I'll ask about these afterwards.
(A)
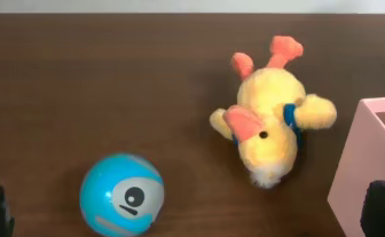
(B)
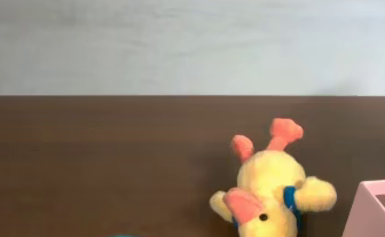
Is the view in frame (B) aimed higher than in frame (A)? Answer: yes
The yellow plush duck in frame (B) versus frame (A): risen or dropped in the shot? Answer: dropped
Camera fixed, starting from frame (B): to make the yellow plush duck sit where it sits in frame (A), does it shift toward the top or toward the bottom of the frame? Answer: toward the top
